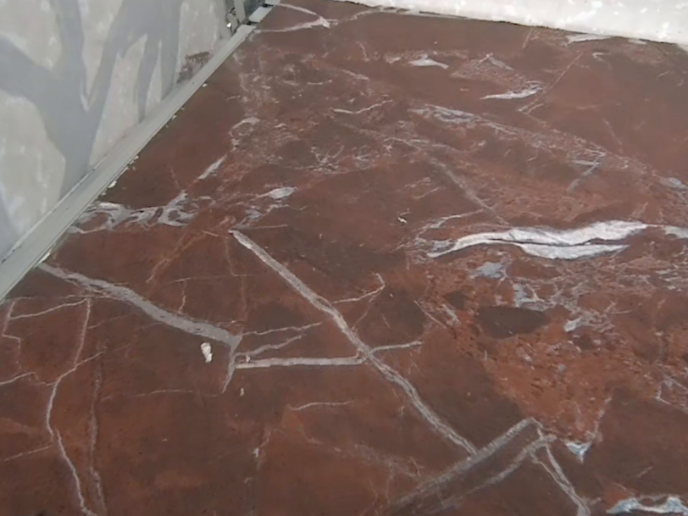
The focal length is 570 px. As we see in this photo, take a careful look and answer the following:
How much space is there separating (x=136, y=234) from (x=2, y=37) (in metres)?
0.136

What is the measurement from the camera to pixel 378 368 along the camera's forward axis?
0.221 meters

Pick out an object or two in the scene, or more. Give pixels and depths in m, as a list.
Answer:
- red marble floor (397, 295): 0.243 m

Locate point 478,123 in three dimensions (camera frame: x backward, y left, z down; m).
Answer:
(-0.318, -0.075, -0.071)

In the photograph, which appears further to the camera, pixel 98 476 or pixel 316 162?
pixel 316 162

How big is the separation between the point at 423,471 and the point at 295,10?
1.078 ft

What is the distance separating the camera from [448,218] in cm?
27.0

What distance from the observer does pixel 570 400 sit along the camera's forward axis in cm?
21.0

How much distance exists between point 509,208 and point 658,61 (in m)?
0.165

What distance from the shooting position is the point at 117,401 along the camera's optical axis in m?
0.215

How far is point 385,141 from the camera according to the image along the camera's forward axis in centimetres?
31.1

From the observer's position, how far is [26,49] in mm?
315

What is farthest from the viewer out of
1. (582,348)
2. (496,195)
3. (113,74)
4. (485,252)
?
(113,74)

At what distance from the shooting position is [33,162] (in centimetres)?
33.7

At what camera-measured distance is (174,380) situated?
0.722 ft

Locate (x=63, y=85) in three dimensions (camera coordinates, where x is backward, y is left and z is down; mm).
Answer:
(-344, 174, -101)

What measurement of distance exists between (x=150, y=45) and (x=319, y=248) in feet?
0.797

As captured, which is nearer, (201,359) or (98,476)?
(98,476)
